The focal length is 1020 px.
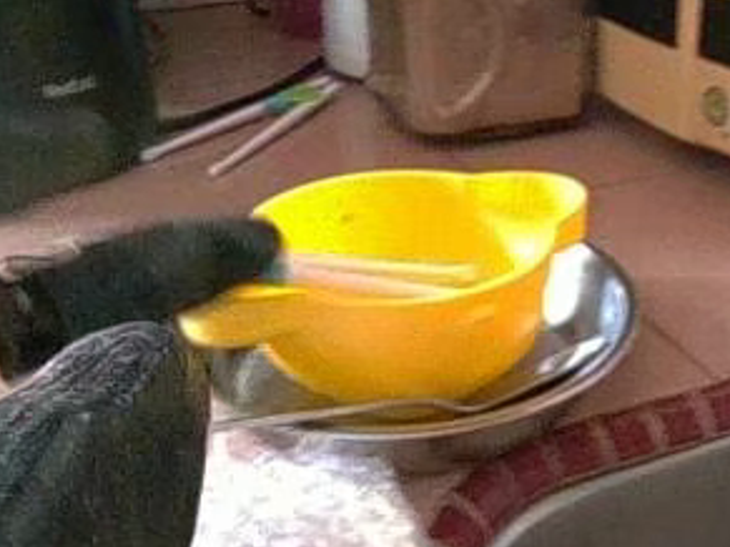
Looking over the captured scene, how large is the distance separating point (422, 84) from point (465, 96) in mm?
24

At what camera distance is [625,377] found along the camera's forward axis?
0.356 metres

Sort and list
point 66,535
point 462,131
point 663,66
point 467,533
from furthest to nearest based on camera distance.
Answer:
point 462,131 → point 663,66 → point 467,533 → point 66,535

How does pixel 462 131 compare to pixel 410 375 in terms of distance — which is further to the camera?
pixel 462 131

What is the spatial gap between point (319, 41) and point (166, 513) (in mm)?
726

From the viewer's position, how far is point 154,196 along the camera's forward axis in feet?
1.793

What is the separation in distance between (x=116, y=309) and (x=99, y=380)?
0.166m

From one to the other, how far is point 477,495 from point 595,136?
31.6 centimetres

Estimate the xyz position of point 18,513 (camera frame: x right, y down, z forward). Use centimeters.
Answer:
(-2.3, 1.6, 6.8)

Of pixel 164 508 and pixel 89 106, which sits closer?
pixel 164 508

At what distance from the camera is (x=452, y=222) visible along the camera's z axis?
1.252ft

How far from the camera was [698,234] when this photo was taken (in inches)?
17.67

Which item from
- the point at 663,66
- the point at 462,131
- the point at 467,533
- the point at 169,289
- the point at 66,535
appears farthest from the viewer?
the point at 462,131

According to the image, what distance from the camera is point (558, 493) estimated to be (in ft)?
1.046

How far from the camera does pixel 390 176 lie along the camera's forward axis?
0.385m

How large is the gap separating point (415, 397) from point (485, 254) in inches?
3.37

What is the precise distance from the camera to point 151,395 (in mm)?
88

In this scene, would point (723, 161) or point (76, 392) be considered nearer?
point (76, 392)

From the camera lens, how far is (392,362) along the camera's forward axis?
0.303m

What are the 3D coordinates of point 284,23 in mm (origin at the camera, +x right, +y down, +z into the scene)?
(-61, -196, 804)

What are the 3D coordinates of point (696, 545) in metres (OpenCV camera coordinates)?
(0.121, 0.100, 0.349)

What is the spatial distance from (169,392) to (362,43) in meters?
0.611

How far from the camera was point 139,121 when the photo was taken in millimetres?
578
